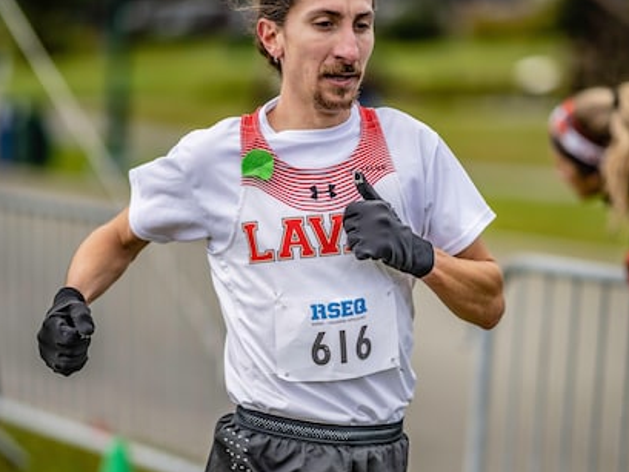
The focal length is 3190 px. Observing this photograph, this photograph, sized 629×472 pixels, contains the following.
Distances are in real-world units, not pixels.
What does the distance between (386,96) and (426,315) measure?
1257 inches

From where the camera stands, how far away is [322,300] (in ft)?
21.9

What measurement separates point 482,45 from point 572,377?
42.3 m

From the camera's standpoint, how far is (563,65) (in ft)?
161

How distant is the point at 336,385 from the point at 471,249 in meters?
0.43

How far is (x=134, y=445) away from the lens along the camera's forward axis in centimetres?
1370

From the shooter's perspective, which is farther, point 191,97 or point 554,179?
point 191,97

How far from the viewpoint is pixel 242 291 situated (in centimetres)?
685

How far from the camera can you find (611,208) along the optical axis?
10.1 m

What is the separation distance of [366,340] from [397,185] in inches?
13.4

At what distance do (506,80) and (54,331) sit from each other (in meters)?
45.4

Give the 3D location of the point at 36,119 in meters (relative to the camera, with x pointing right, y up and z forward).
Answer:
(-3.95, 1.66, 45.39)

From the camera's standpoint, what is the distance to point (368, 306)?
6.73 m

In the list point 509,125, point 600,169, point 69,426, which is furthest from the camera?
point 509,125

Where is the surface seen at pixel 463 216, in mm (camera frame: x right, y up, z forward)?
(321, 43, 6868)

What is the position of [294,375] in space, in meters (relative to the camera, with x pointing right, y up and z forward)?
(-0.04, -0.29, 6.73)

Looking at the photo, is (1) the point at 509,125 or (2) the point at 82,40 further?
(1) the point at 509,125

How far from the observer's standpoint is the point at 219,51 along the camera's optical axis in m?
58.0

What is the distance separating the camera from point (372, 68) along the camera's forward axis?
52.6m

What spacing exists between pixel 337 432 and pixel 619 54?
38736 mm

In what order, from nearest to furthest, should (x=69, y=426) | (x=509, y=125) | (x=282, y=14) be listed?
1. (x=282, y=14)
2. (x=69, y=426)
3. (x=509, y=125)

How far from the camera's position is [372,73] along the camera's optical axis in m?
51.8
